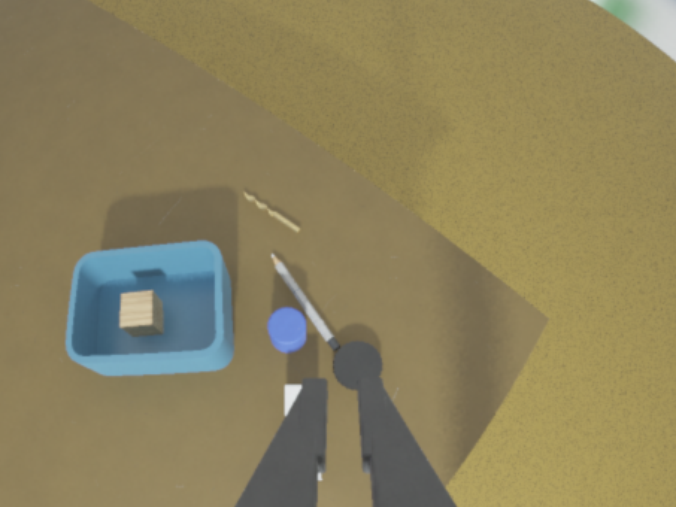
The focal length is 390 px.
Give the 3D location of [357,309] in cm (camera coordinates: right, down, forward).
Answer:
(2.3, 6.6, 46.2)

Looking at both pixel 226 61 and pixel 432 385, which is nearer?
pixel 432 385

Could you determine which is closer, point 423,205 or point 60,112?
point 60,112

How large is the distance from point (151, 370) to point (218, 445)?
10.8 centimetres

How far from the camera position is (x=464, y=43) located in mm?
1946

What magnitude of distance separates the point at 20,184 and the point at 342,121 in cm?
122.8

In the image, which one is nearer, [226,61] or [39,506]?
[39,506]

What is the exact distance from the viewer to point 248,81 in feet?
5.268

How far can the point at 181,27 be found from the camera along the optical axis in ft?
5.967

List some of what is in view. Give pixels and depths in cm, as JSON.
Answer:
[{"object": "pencil", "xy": [306, 304], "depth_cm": 44.9}, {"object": "cylinder", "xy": [287, 330], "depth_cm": 40.2}, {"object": "cap", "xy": [355, 364], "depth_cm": 41.6}, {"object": "block", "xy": [141, 313], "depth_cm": 39.1}, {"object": "bin", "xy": [181, 310], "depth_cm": 43.8}]

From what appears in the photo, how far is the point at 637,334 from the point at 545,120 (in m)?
1.117

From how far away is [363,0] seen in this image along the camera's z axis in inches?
82.11

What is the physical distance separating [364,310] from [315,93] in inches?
53.88

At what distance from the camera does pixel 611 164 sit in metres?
1.607

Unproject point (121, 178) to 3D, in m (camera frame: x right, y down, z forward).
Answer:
(-0.326, -0.113, 0.524)

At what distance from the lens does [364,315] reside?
18.08 inches

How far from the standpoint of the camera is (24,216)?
0.479 m

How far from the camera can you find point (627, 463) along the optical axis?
0.945m
